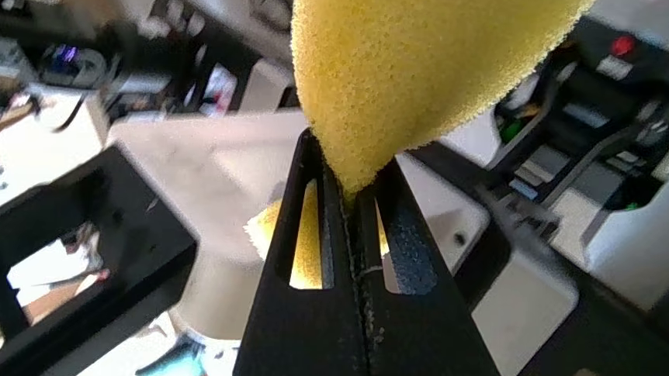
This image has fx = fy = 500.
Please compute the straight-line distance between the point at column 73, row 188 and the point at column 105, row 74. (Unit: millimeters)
It's about 296 millimeters.
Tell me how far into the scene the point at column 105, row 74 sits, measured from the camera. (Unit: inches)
Estimated at 20 inches.
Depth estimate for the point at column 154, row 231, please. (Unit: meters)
Depth: 0.24 meters.
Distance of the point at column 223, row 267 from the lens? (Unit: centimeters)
Close to 24 centimeters.
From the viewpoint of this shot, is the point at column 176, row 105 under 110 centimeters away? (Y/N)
Y
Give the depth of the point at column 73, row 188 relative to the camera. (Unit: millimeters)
268 millimeters from the camera.
